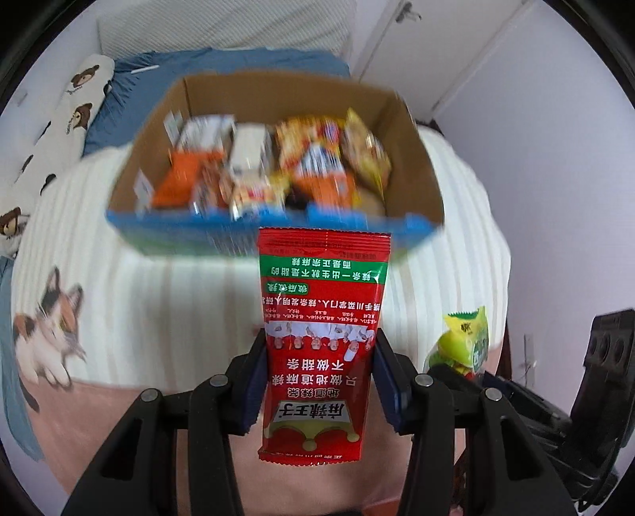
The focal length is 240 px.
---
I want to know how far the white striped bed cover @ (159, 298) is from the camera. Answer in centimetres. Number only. 24.3
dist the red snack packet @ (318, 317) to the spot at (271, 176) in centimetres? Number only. 25.1
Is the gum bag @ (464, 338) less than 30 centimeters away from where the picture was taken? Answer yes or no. yes
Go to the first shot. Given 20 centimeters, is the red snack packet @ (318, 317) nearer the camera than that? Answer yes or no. yes
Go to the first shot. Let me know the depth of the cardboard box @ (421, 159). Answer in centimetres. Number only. 24.8
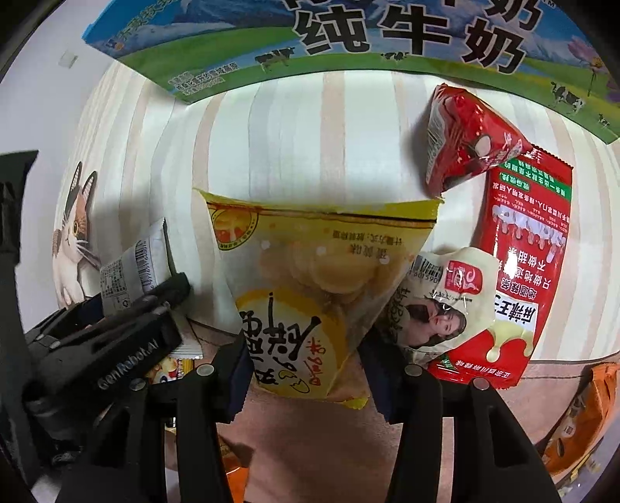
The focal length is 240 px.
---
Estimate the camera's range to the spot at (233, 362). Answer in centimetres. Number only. 8.2
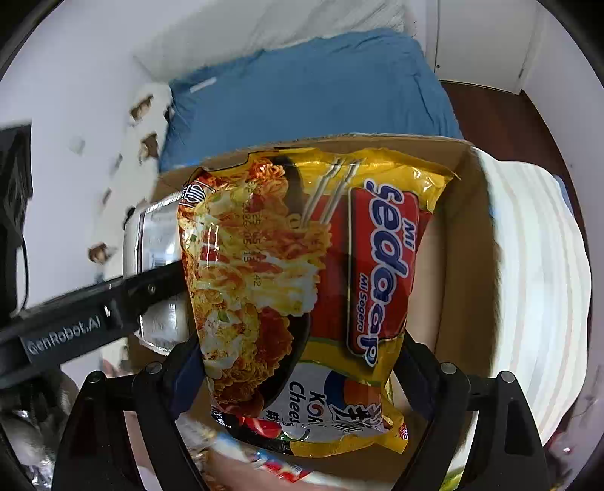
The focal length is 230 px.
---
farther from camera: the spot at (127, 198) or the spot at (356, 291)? spot at (127, 198)
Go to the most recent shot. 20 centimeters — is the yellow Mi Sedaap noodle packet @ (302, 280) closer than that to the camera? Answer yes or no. yes
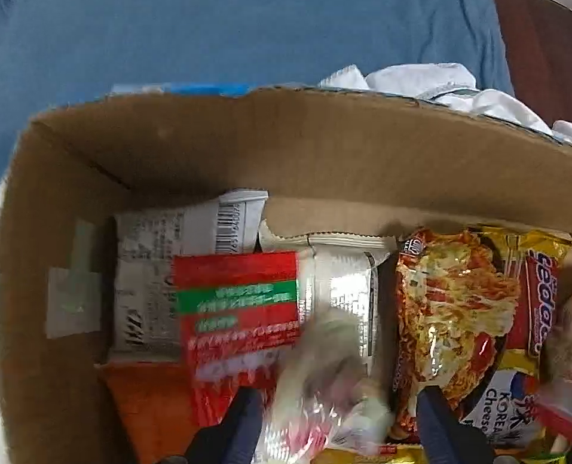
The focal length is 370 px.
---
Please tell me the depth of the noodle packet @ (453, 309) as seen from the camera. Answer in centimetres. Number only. 16.0
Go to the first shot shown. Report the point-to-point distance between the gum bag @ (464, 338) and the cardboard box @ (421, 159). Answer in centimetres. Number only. 20.3
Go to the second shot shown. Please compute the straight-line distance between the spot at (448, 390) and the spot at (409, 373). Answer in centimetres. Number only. 1.7
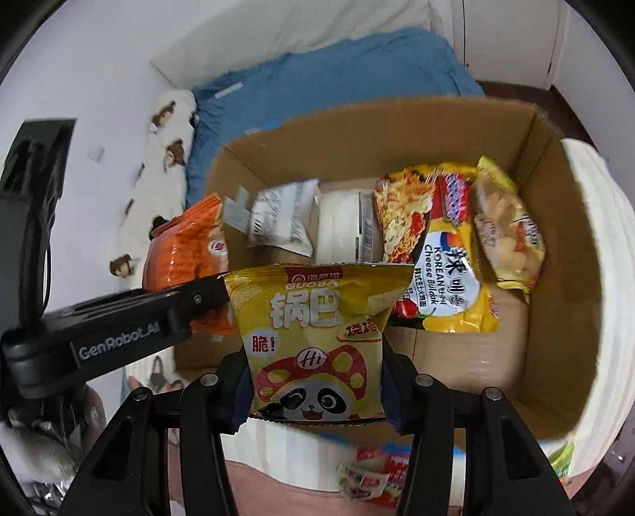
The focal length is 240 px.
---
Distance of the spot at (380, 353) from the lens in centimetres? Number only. 8.3
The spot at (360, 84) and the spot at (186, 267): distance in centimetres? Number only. 90.3
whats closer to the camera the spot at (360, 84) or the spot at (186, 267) spot at (186, 267)
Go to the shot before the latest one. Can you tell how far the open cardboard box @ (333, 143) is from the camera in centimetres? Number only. 12.6
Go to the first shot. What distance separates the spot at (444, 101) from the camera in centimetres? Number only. 148.6
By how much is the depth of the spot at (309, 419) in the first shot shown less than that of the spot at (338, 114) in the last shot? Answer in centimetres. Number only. 8.4
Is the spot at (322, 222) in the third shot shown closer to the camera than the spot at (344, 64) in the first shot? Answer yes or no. yes
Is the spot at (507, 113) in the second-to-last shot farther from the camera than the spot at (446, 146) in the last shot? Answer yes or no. yes
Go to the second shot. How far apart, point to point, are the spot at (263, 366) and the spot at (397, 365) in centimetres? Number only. 5.3
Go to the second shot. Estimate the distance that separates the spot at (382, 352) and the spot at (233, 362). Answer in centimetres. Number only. 5.7
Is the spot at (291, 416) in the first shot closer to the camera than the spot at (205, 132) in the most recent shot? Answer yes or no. yes
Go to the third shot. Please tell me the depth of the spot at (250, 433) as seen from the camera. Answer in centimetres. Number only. 8.2
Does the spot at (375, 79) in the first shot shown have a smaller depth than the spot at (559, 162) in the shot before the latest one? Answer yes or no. no
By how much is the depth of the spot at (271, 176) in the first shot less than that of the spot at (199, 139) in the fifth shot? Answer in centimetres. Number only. 61.8
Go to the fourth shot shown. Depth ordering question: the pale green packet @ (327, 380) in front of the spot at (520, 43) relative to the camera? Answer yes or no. yes
